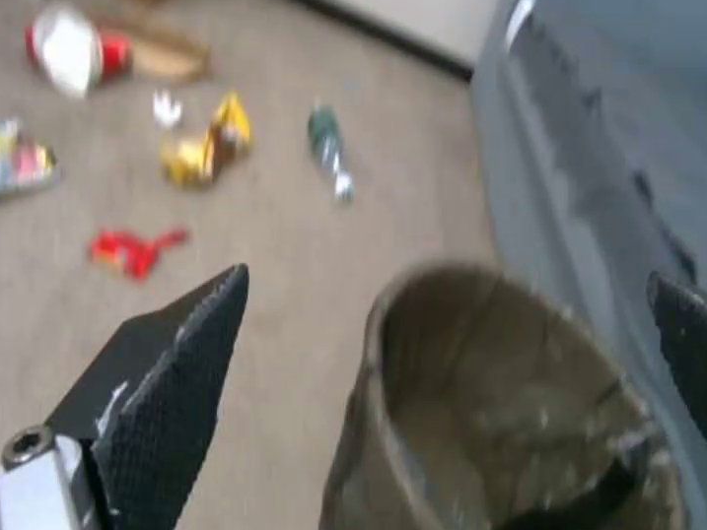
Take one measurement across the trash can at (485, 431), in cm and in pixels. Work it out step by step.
Physical span ≈ 25.6 cm
Edge pixels: (342, 433), (660, 429)
Apparent span = √((660 − 342)² + (433 − 429)²) = 318 px
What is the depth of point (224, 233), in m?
0.714
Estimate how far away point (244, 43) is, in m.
1.083
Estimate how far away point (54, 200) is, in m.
0.632
